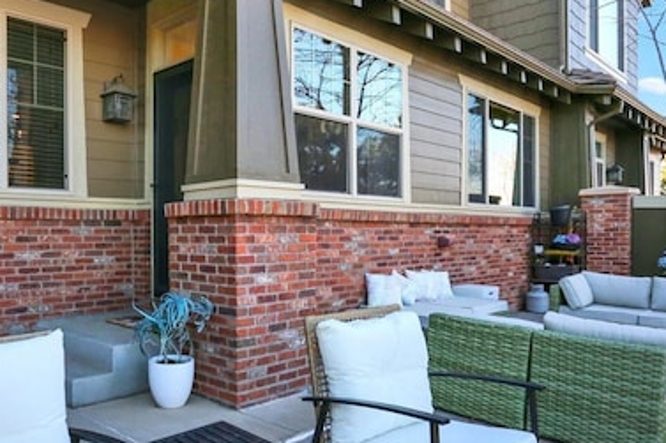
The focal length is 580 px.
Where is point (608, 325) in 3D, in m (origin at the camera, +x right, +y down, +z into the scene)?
(1.63, 0.62, 3.74)

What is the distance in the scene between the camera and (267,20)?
434 centimetres

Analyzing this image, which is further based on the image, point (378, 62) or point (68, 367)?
point (378, 62)

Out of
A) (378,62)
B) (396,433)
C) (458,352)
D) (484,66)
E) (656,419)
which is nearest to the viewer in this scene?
(396,433)

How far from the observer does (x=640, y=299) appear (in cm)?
662

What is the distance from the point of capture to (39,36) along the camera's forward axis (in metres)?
4.67

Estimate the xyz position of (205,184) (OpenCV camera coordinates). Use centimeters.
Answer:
(-94, -27, 421)

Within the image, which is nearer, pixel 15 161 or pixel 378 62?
pixel 15 161

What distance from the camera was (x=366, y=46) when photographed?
20.0ft

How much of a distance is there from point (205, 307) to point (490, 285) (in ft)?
16.6

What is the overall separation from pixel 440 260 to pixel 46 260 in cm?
443

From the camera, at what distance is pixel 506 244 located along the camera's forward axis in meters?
8.56

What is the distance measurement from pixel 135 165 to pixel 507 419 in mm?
3748

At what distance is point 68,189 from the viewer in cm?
482

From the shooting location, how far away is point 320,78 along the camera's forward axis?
18.4ft

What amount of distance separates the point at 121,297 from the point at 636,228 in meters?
7.38

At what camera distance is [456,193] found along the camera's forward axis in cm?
765

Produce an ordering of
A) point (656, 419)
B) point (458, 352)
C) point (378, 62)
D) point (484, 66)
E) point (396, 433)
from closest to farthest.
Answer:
point (396, 433) → point (656, 419) → point (458, 352) → point (378, 62) → point (484, 66)

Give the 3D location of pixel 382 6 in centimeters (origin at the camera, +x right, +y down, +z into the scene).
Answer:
(47, -214, 585)

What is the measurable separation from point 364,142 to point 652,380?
11.6 ft

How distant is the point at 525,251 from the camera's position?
29.7 ft

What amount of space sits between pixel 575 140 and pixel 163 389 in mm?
8000

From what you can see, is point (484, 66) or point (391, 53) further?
point (484, 66)
